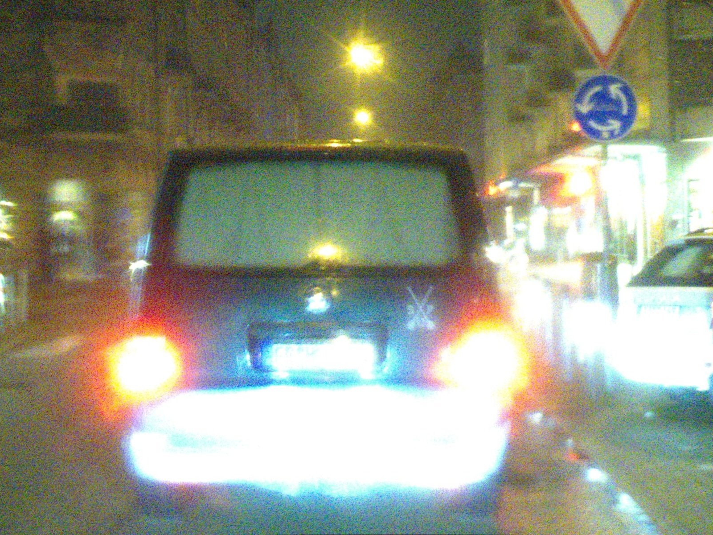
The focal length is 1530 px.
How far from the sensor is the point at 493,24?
13.3m

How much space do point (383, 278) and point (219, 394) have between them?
2.97ft

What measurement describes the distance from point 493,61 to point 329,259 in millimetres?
6732

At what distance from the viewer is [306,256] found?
6990mm

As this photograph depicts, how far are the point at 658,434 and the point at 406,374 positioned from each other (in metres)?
4.65

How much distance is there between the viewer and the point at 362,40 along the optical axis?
22.7 feet

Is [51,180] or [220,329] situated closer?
[220,329]

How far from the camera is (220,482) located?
22.5 feet

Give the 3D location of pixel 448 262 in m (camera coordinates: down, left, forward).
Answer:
(-0.02, -0.43, 7.05)

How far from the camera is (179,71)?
61.3 m

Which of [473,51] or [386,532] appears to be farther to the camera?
[473,51]

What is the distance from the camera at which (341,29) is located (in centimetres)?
686

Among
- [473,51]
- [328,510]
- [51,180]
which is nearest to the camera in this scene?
[328,510]

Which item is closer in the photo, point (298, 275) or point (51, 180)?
point (298, 275)

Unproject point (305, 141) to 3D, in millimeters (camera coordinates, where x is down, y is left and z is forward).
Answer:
(-578, 238, 7083)

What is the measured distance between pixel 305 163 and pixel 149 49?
48.6 metres

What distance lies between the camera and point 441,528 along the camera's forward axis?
7126 millimetres

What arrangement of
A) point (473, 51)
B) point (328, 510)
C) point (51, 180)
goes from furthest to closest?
1. point (51, 180)
2. point (473, 51)
3. point (328, 510)

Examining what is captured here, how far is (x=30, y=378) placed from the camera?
611 inches

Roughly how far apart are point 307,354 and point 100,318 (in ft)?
3.13

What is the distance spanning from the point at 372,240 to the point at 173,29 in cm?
5540

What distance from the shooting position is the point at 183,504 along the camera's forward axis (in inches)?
269

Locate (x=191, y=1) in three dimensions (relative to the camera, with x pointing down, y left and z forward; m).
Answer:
(-10.94, 6.81, 63.25)
